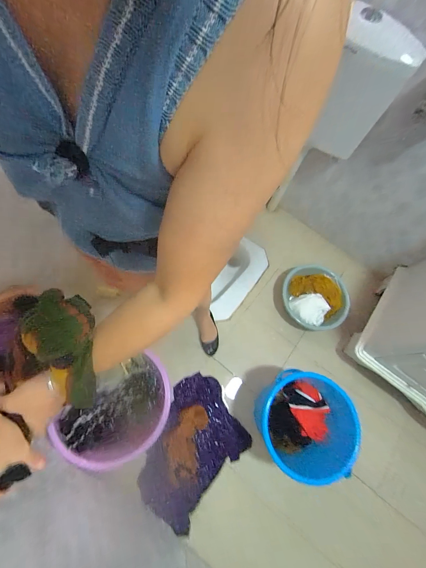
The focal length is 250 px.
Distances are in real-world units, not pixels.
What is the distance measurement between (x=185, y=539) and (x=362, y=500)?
68.7 centimetres

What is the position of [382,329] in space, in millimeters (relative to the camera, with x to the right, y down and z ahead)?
(742, 201, 1116)

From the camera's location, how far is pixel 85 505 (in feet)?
2.387

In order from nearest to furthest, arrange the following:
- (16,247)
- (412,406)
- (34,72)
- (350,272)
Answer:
(34,72) < (16,247) < (412,406) < (350,272)

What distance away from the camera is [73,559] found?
58.2 centimetres

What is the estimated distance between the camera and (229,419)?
1026 mm

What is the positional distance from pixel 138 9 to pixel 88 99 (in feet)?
0.183

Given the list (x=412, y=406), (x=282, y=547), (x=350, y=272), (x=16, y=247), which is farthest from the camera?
(x=350, y=272)

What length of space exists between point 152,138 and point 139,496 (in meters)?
1.162

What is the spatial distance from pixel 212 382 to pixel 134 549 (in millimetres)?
544

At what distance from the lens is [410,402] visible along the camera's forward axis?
101.7cm

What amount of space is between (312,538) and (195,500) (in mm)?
455

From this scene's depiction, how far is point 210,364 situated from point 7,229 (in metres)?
0.882

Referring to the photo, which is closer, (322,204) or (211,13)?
(211,13)

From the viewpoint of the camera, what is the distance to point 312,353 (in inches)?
45.23

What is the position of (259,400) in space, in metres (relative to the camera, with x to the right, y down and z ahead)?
(0.189, 0.477, 1.041)

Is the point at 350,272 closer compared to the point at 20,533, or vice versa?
the point at 20,533

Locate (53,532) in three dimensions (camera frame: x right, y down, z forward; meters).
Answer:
(-0.375, 0.582, 0.597)

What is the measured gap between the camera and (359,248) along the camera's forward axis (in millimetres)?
1310

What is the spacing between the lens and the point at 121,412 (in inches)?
34.73

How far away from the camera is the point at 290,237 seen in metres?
1.261

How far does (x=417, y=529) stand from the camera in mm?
946
